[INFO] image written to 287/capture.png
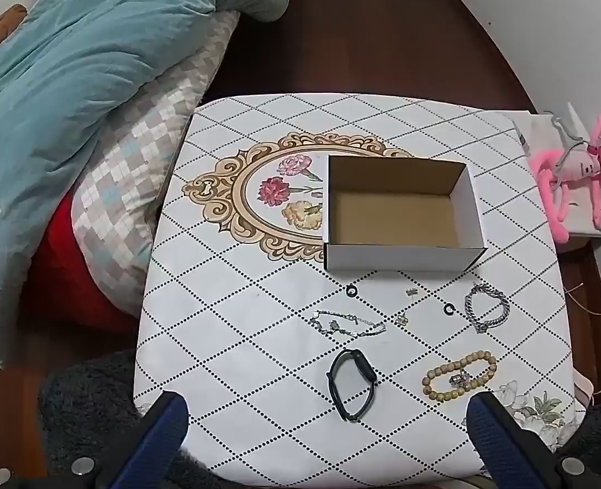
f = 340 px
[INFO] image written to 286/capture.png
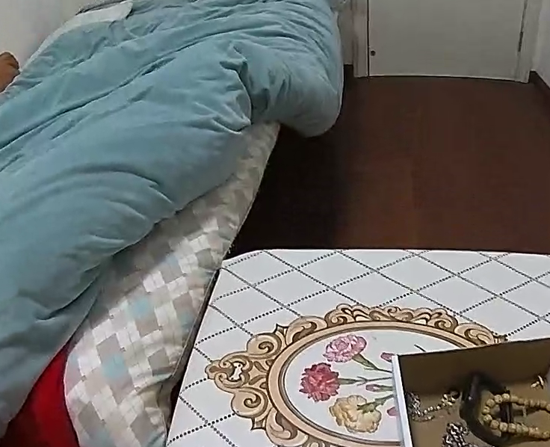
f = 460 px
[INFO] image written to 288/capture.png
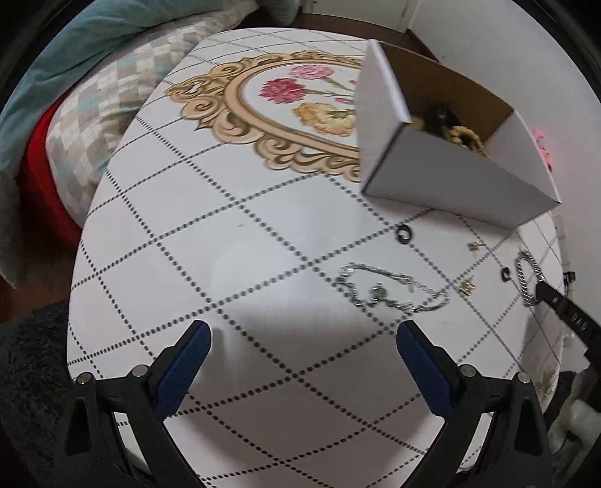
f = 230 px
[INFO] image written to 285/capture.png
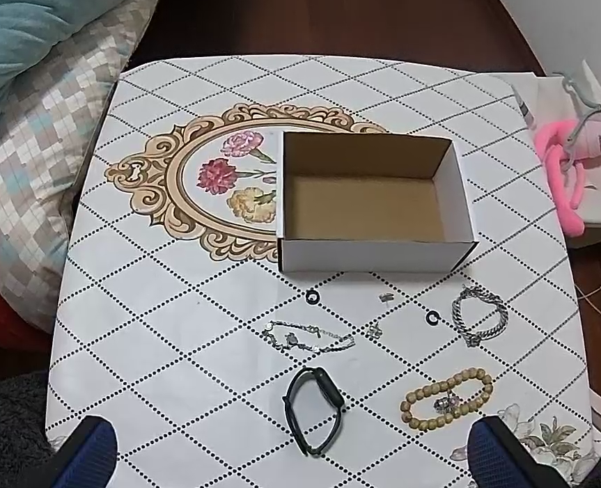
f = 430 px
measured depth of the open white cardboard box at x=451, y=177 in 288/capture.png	11.6 centimeters
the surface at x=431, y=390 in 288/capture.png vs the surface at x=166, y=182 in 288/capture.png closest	The surface at x=431, y=390 in 288/capture.png
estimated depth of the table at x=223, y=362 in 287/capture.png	36.0 centimeters
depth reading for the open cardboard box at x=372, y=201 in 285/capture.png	45.1 centimeters
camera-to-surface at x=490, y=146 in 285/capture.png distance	50.0 centimeters
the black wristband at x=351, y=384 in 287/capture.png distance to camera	33.9 centimeters
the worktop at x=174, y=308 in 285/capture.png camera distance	39.3 centimeters
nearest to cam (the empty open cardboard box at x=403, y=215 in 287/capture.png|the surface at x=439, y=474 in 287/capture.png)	The surface at x=439, y=474 in 287/capture.png
